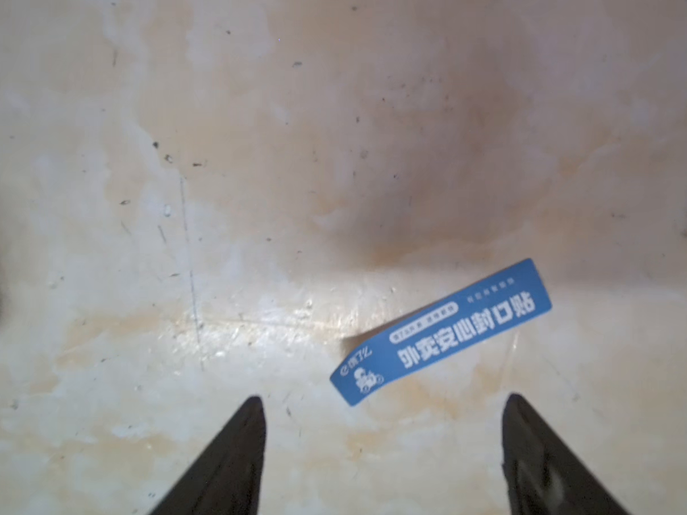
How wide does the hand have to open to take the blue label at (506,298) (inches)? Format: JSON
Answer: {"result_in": 0.8}
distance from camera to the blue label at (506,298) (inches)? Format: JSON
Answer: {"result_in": 5.3}
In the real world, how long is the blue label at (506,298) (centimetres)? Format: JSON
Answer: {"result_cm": 8.2}
